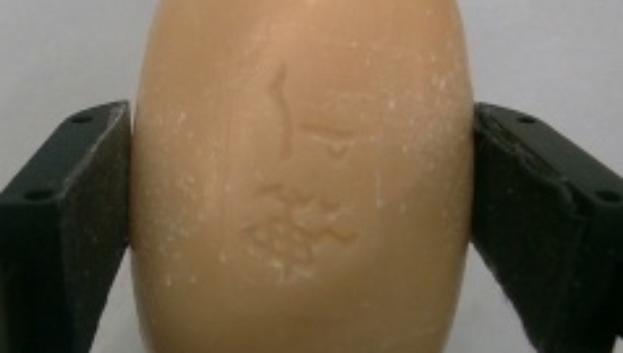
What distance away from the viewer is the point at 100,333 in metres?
0.16

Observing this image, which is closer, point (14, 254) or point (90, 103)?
point (14, 254)

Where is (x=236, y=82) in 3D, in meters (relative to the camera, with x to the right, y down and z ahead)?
(-0.011, -0.014, 0.082)

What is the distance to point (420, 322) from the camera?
0.09m

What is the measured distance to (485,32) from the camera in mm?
183

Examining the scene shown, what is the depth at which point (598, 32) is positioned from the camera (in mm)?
186

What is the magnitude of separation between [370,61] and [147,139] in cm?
3.6

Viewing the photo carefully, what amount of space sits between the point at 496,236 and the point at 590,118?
0.11m

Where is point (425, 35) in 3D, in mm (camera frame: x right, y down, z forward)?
(18, -22, 91)

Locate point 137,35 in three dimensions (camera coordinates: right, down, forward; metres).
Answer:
(-0.055, -0.045, 0.175)

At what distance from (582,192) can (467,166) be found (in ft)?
0.07

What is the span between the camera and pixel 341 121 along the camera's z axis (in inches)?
3.27

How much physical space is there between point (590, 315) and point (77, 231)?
0.07 m

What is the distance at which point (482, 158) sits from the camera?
98mm

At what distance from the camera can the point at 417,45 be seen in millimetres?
89

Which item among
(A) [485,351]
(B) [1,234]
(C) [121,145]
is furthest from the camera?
(A) [485,351]

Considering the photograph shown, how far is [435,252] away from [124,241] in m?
0.05

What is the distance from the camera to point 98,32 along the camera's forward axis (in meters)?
0.17

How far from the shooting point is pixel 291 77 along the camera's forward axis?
8.2 centimetres

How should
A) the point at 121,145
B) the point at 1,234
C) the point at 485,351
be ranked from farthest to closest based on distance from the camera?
1. the point at 485,351
2. the point at 121,145
3. the point at 1,234

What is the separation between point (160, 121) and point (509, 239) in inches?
2.25

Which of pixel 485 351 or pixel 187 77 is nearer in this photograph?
pixel 187 77

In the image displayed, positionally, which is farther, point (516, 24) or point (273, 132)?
point (516, 24)
